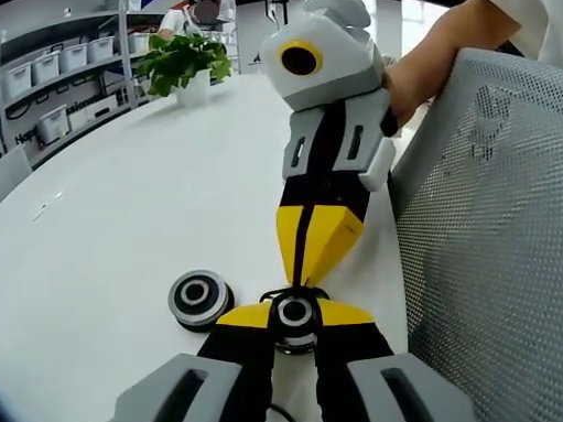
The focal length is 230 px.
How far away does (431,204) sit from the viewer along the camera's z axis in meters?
0.18

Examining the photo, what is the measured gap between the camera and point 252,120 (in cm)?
49.5

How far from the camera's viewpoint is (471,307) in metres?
0.10

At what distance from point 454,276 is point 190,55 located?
2.855 feet

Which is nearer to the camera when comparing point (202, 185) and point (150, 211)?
point (150, 211)

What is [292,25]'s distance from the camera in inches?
4.36

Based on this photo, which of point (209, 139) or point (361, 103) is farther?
point (209, 139)

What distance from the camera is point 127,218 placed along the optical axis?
0.24m

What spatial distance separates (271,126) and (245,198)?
9.96 inches

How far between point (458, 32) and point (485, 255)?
25.0 centimetres

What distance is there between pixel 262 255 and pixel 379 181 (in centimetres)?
10.8

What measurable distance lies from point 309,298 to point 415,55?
0.821 ft

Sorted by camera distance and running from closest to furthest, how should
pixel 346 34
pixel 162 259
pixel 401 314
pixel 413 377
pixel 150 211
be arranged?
pixel 413 377 < pixel 346 34 < pixel 401 314 < pixel 162 259 < pixel 150 211

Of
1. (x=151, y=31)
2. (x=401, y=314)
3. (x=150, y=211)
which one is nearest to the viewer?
(x=401, y=314)

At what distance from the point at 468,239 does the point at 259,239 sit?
0.17 m

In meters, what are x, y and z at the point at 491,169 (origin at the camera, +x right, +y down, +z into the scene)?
(0.156, -0.029, 0.120)

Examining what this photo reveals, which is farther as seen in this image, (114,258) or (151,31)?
(151,31)

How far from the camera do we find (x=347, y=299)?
0.481ft

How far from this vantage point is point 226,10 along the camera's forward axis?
3.06m

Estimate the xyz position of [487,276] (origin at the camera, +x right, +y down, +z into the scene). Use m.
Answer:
(0.129, 0.045, 0.102)

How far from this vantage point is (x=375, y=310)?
5.39 inches

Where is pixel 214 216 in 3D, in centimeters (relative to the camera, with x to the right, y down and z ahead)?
(-6.9, 0.6, 23.2)

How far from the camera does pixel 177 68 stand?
0.64 m
